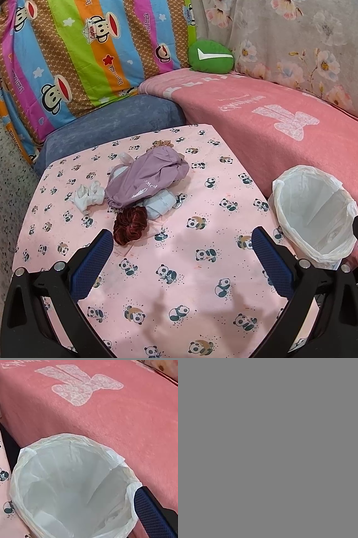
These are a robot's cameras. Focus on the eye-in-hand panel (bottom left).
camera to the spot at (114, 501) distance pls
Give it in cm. 42.8 cm.
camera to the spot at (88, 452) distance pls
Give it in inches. 17.4 in.
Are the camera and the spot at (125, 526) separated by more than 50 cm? No.
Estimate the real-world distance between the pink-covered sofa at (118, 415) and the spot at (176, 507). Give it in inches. 10.9 in.
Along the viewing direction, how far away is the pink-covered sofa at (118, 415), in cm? 51.2 cm.
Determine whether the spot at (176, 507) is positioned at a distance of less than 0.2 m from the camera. No.
